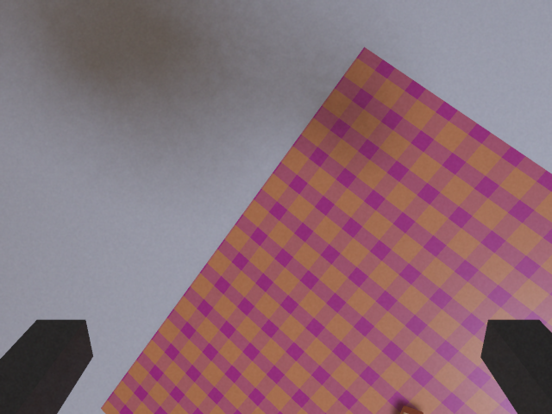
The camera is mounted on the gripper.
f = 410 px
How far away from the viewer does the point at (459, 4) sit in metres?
About 0.192 metres
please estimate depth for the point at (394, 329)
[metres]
About 0.207 metres
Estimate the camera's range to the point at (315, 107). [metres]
About 0.215 metres
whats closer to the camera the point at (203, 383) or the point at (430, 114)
The point at (430, 114)
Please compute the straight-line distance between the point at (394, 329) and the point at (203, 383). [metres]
About 0.116 metres
